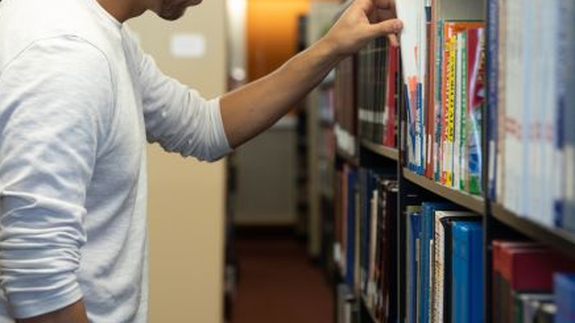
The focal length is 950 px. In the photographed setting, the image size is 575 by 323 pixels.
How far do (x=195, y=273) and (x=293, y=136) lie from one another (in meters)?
5.76

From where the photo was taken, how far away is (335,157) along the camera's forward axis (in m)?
3.62

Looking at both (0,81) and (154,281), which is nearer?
(0,81)

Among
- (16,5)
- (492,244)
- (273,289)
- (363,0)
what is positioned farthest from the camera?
(273,289)

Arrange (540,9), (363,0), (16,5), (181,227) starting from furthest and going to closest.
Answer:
(181,227) → (363,0) → (16,5) → (540,9)

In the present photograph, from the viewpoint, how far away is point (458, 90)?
143 centimetres

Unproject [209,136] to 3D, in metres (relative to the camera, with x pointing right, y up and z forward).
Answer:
(-0.17, 0.05, 2.05)

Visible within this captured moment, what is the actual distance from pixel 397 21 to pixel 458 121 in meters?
0.38

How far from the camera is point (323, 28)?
694 centimetres

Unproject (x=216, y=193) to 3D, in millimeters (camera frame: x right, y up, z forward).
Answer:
(-278, -125, 3735)

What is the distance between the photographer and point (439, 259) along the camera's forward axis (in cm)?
155

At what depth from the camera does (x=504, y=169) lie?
115cm

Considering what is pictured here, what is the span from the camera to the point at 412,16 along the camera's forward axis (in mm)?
1717

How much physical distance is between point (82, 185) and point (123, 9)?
407 millimetres

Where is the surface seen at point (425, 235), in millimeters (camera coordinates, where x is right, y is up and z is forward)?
(241, -129, 1677)

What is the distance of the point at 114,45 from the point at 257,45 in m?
9.83

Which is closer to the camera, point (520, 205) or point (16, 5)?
point (520, 205)

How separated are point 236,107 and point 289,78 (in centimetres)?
14

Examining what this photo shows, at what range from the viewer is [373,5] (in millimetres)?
1908

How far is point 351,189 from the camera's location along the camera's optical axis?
2877 millimetres

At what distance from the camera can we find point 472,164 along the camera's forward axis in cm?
135

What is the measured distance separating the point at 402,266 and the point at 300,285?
5138 millimetres

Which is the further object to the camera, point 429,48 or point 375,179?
point 375,179
